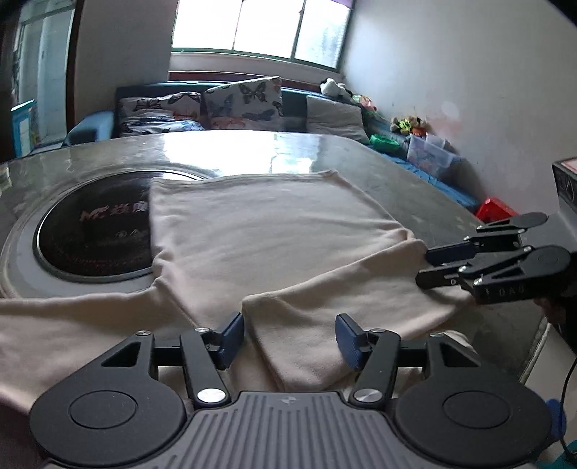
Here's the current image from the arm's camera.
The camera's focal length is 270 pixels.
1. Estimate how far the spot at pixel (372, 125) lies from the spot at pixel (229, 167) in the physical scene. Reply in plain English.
Best guess: 250 centimeters.
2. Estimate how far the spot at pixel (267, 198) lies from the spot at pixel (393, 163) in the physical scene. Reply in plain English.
Best guess: 45 centimeters.
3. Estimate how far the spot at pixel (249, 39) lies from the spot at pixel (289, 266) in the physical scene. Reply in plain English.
Best guess: 307 centimeters.
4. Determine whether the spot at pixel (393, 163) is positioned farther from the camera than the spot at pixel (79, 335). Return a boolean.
true
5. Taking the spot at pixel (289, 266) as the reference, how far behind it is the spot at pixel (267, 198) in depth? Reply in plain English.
It's 9 centimeters farther away.
